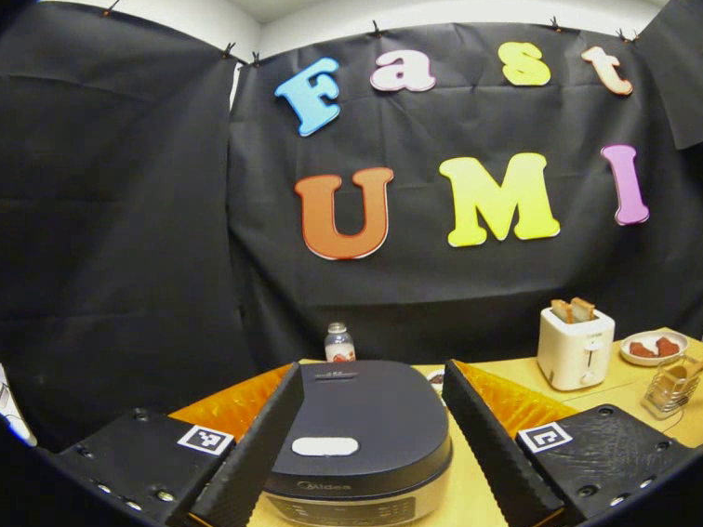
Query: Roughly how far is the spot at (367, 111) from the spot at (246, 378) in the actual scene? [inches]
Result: 42.7
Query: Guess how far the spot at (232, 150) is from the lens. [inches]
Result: 36.2
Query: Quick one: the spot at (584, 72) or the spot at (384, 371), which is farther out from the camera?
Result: spot at (584, 72)
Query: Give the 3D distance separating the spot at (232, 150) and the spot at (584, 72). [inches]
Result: 52.1
